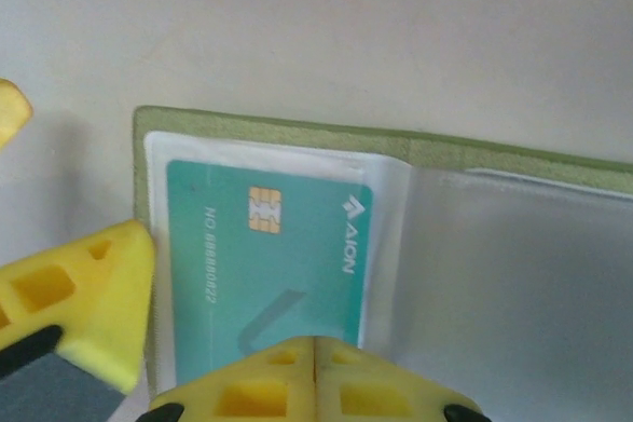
Would the gripper fingertips be able to reach the teal credit card at (289, 271) by moving at most 1 cm in a straight line? Answer in JSON.
Answer: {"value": false}
What vertical direction in the picture is the card holder at (289, 131) from the teal credit card at (289, 271), up or down? Answer in JSON.
Answer: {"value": "up"}
